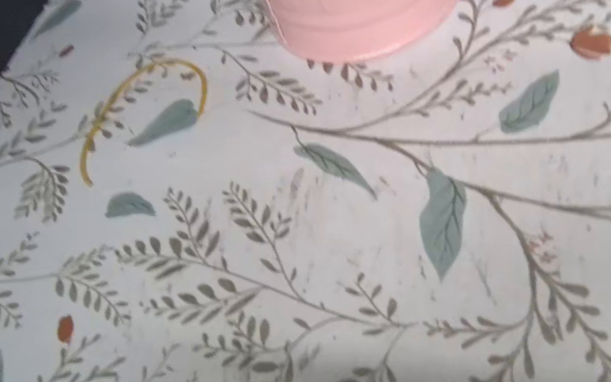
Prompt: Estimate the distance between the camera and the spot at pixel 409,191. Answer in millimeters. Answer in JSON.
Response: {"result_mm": 184}

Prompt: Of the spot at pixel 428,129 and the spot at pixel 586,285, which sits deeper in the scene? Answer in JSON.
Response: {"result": "spot at pixel 428,129"}

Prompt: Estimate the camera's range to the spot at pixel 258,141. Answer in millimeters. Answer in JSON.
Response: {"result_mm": 224}

